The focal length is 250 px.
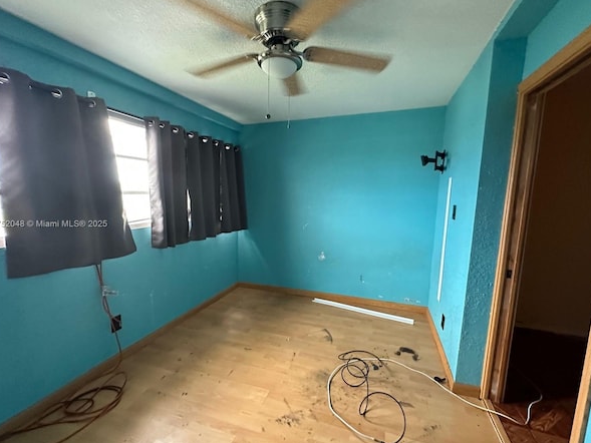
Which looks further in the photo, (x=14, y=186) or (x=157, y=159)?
(x=157, y=159)

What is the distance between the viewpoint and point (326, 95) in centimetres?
234

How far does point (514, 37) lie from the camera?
4.51ft

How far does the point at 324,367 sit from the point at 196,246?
1.81 metres

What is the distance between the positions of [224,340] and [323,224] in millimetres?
1701

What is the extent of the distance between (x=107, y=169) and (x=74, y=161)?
0.20 meters

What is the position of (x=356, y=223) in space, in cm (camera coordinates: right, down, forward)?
(74, 2, 303)

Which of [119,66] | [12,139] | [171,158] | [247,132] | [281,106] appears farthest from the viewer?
[247,132]

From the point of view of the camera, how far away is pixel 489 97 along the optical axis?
145 cm

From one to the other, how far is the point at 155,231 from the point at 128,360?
41.7 inches

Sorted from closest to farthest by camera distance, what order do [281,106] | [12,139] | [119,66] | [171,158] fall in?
[12,139] → [119,66] → [171,158] → [281,106]

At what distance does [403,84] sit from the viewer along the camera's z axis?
2096mm

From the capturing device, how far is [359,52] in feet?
5.39

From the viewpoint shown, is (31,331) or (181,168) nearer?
(31,331)

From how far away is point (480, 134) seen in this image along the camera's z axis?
60.1 inches

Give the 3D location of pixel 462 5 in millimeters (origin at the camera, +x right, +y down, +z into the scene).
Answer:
(781, -1010, 1179)

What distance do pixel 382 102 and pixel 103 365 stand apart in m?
3.30

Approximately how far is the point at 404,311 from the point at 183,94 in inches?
128

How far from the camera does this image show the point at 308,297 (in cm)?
330

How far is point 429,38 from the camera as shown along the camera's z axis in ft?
4.73

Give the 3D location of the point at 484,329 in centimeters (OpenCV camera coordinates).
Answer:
(121, 69, 158)

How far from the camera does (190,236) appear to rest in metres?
2.54

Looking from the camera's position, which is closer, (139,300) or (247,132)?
(139,300)
